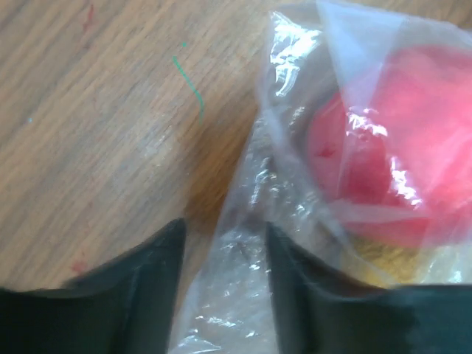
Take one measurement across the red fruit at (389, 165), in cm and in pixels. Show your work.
Real span ≈ 9.9 cm
Endpoints: (389, 57), (389, 243)
Apparent span = 243 − 57 = 186 px
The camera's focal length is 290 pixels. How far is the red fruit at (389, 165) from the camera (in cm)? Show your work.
Distance from the camera = focal length × real span / apparent span = 290 × 9.9 / 186 = 15.4 cm
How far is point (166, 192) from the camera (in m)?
0.156
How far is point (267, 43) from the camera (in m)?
0.138
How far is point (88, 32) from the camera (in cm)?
13.4
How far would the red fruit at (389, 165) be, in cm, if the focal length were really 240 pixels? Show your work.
Distance from the camera = focal length × real span / apparent span = 240 × 9.9 / 186 = 12.8 cm
